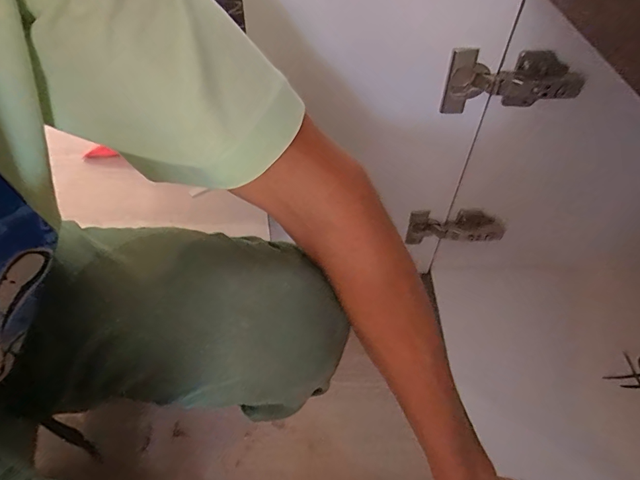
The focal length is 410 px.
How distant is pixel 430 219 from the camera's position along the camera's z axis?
54.2 cm

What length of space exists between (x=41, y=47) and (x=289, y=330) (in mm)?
198

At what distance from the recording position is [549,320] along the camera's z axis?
56.6cm

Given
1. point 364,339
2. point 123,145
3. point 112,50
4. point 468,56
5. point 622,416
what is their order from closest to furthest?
point 112,50 → point 123,145 → point 364,339 → point 468,56 → point 622,416

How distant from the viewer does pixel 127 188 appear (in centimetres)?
88.1

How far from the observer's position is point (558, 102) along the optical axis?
1.306ft

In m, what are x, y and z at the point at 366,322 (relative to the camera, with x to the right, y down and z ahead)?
(0.031, 0.055, 0.268)

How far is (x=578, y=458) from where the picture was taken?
46.6 centimetres

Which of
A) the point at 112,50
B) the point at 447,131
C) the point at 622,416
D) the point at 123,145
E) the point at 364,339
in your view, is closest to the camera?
the point at 112,50

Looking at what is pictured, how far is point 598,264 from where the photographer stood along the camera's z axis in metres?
0.585

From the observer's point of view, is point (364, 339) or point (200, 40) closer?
point (200, 40)

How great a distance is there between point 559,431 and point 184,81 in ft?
1.774

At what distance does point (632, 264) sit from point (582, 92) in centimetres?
32.8

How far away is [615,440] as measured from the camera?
18.78 inches

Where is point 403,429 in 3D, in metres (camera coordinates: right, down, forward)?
(0.110, 0.248, 0.533)

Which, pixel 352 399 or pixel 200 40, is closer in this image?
pixel 200 40

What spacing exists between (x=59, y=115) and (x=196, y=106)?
0.088 m

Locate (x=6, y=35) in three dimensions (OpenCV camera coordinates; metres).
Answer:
(-0.139, -0.091, 0.181)

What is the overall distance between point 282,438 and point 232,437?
66 mm

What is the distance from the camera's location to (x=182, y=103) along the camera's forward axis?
202 mm

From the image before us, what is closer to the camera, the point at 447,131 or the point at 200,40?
the point at 200,40

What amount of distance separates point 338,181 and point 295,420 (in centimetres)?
41.2

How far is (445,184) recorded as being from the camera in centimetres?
51.0
